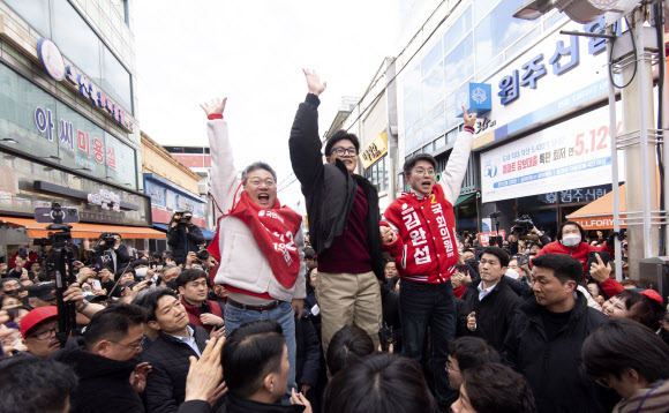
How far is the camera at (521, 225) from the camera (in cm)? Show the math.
Edges: (513, 225), (534, 225)
True size: about 26.1 cm
Size in pixels = 534 - 513 = 21 px
Focal length: about 380 px
Distance from the camera = focal length * true size / size in pixels = 380 * 26.1 / 21 = 472.3 cm
